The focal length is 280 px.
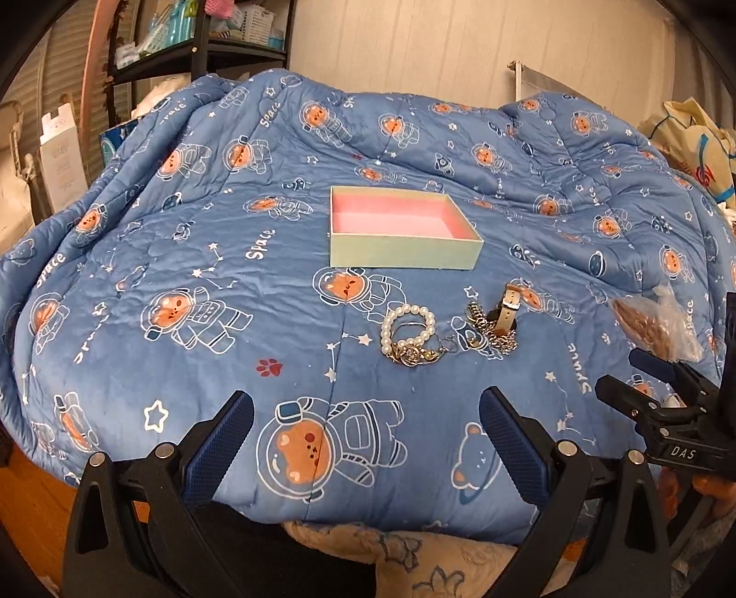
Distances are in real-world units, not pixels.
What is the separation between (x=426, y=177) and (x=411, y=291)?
1.395 feet

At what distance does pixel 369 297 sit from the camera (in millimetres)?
311

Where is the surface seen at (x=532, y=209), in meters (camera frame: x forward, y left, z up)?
(0.579, -0.408, 0.247)

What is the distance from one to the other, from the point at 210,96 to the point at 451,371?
774mm

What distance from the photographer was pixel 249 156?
47.3cm

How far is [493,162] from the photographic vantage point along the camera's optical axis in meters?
0.623

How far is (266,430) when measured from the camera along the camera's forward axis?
182mm

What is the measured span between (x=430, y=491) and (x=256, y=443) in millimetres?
129

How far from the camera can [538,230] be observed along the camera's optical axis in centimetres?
45.0

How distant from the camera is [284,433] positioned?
0.183 meters

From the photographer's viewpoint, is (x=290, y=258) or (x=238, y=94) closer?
(x=290, y=258)

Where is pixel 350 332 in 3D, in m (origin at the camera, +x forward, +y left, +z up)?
(0.270, 0.016, -0.021)

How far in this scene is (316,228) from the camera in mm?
404

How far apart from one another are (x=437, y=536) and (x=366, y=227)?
15.82 inches

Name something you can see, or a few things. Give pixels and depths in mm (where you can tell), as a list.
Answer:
- pearl bracelet [407, 329]
- pink-lined box [400, 228]: 433 mm

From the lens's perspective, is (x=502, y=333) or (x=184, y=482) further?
(x=502, y=333)

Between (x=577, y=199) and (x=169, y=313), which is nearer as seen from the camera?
(x=169, y=313)

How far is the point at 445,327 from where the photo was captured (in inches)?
11.32
